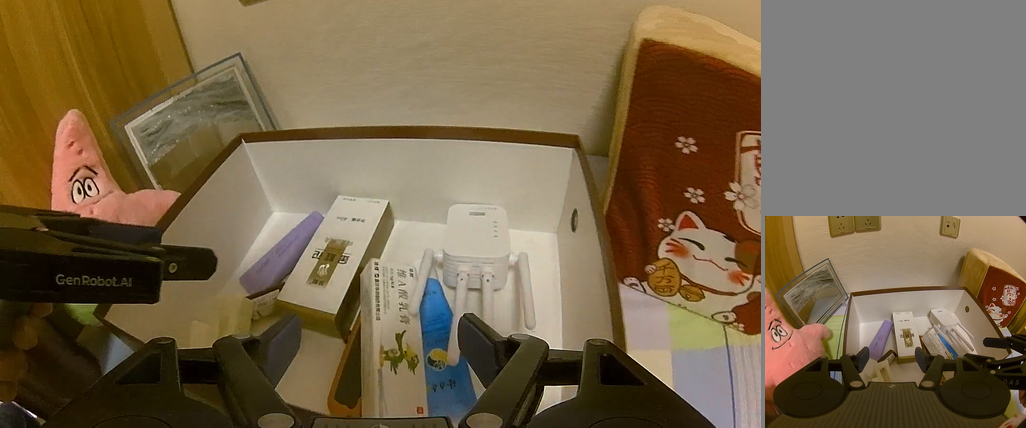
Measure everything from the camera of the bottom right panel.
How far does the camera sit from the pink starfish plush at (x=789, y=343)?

~15.6 cm

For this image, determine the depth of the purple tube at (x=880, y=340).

~30.6 cm

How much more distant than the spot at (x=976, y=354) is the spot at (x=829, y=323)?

~7.4 cm

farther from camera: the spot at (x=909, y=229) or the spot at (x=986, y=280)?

the spot at (x=909, y=229)

